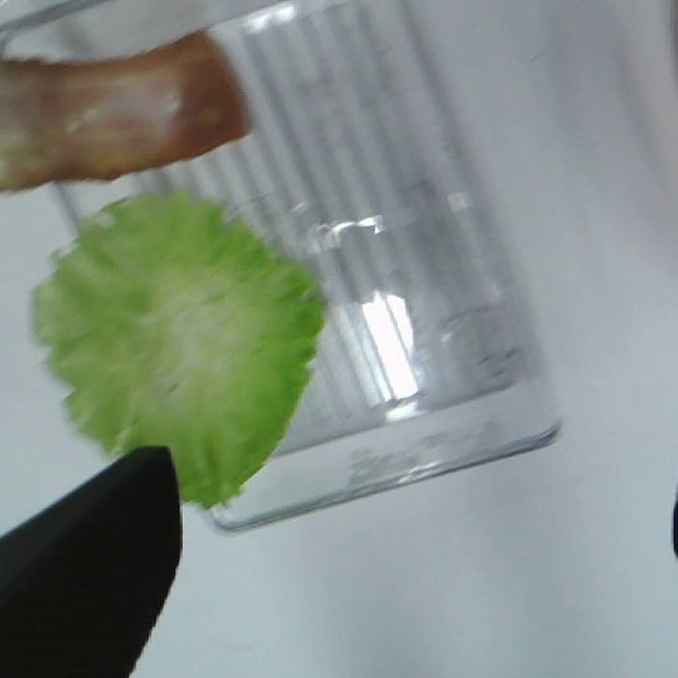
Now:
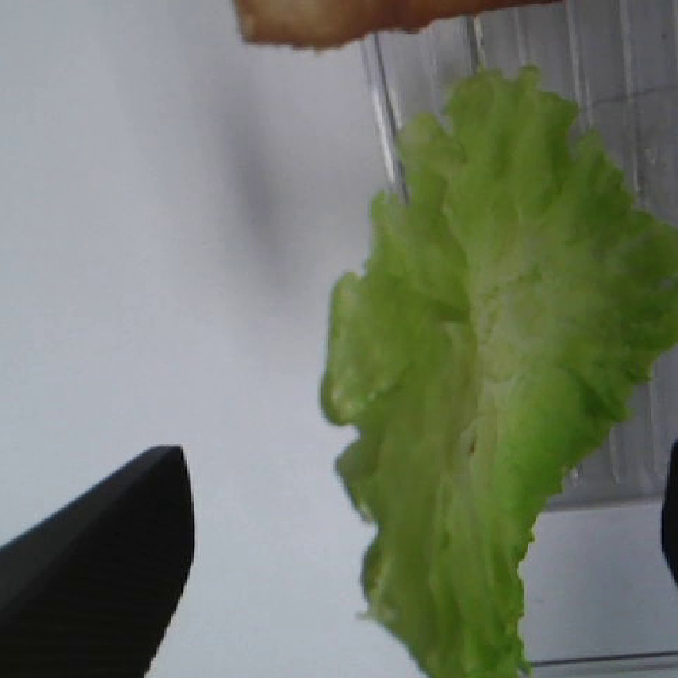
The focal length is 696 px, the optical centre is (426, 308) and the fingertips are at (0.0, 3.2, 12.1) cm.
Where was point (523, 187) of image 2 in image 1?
[195, 250]
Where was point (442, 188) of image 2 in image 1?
[121, 249]
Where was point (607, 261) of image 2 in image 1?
[268, 288]
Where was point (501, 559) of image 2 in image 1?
[215, 455]
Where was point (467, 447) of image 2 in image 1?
[169, 385]
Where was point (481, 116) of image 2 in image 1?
[152, 213]
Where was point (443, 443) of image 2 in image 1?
[136, 371]
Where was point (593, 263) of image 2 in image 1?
[259, 290]
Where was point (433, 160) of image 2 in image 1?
[112, 235]
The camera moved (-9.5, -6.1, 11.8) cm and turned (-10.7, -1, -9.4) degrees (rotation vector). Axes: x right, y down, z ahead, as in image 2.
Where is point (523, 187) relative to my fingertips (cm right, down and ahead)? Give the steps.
Same point in image 1: (195, 250)
Lens distortion: small
Corrected for the turn = (195, 250) rotated by (10.7, 1, 9.4) degrees = (224, 79)
Disparity in x = 224 − 523 = -299 px
Pixels from centre = 224 − 426 = -202 px
Depth = (focal length × move right − pixels from centre × move ahead) / disparity = (696 × (-9.5) − (-202) × 11.8) / (-299) = (-6612 − (-2383.6)) / (-299) = -4228.4 / (-299) = 14.1 cm
Right of the camera = (x − centre x) × depth / focal length = (523 − 426) × 14.1 / 696 = 2.0 cm
Down from the camera = (y − centre y) × depth / focal length = (187 − 308) × 14.1 / 696 = -2.5 cm
Offset = (right, down, depth) − fingertips = (2.0, -2.5, 14.1) − (0.0, 3.2, 12.1) = (2.0, -5.7, 2.0) cm
Would closing now pinch that exact spot? no
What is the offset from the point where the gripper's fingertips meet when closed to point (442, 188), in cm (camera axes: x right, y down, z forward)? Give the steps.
Same point in image 1: (121, 249)
Lens distortion: small
Corrected for the turn = (121, 249) rotated by (10.7, 1, 9.4) degrees = (148, 65)
Disparity in x = 148 − 442 = -294 px
Pixels from centre = 148 − 426 = -278 px
Depth = (focal length × move right − pixels from centre × move ahead) / disparity = (696 × (-9.5) − (-278) × 11.8) / (-294) = (-6612 − (-3280.4)) / (-294) = -3331.6 / (-294) = 11.3 cm
Right of the camera = (x − centre x) × depth / focal length = (442 − 426) × 11.3 / 696 = 0.3 cm
Down from the camera = (y − centre y) × depth / focal length = (188 − 308) × 11.3 / 696 = -1.9 cm
Offset = (right, down, depth) − fingertips = (0.3, -1.9, 11.3) − (0.0, 3.2, 12.1) = (0.3, -5.1, -0.8) cm
Would closing now pinch that exact spot? no
